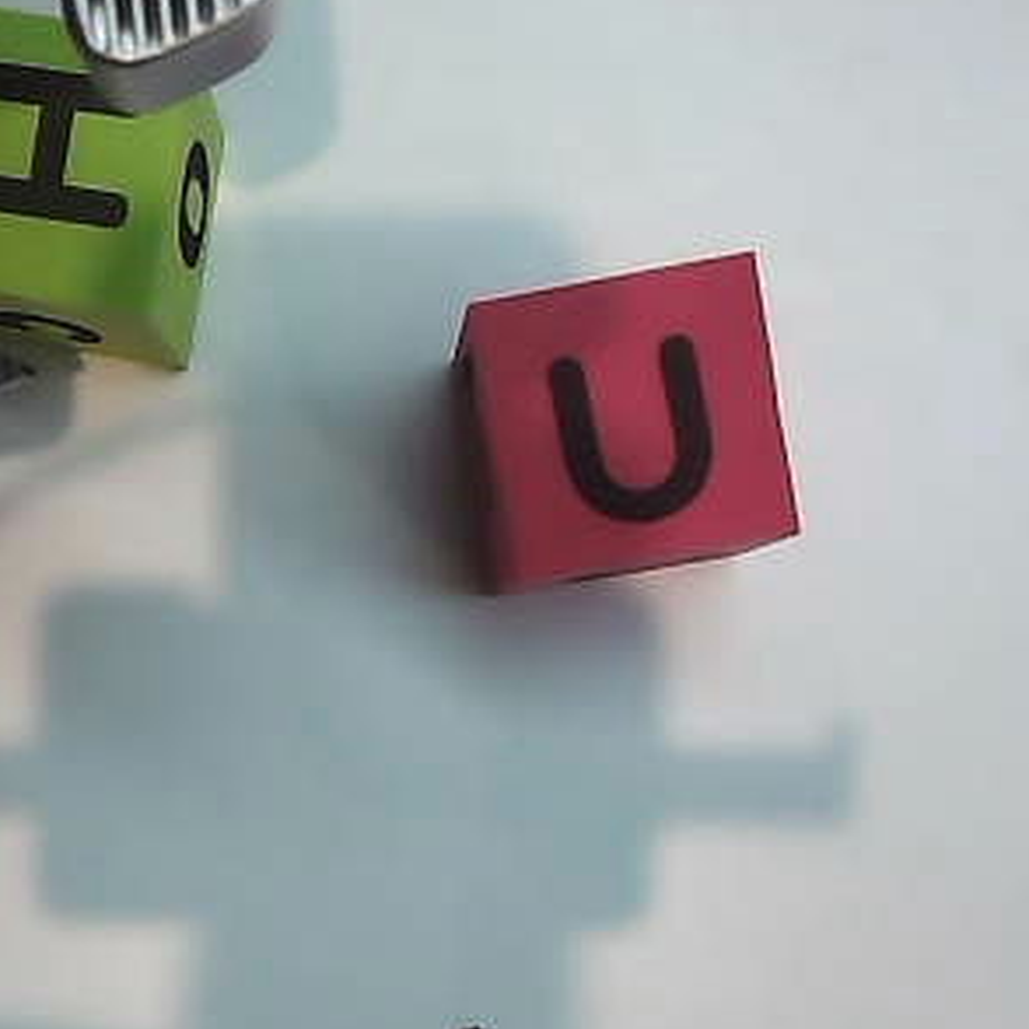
To slide the green block seen at (x=43, y=211) away from the pinkish-red block seen at (x=617, y=404), which way should I push it, right or left, from the camera's view?
Answer:
Left.
Would pushing the green block seen at (x=43, y=211) away from the pinkish-red block seen at (x=617, y=404) send it rightward in this image?
Answer:
No.
